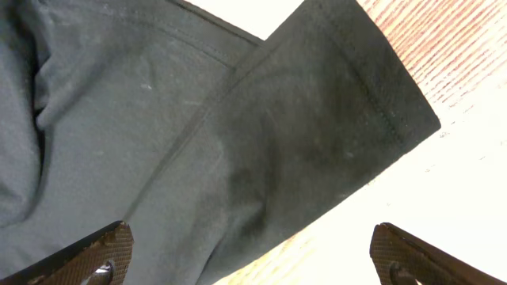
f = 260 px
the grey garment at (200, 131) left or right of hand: left
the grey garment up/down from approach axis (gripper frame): up 6 millimeters
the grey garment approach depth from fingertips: 86 millimeters
